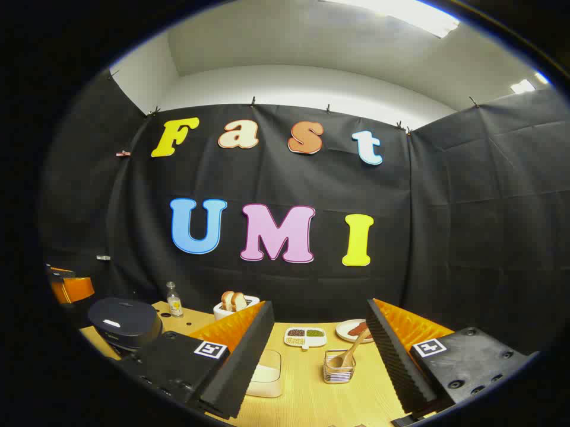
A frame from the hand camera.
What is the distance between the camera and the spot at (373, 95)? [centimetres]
150.3
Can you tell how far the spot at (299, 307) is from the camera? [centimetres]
87.0
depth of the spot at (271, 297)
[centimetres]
87.9
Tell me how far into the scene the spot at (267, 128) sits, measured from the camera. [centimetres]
106.9
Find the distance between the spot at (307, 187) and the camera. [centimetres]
101.8
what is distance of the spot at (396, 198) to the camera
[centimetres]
104.8
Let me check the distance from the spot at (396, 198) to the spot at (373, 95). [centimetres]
144.9
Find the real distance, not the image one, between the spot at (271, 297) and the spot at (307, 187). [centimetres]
68.6
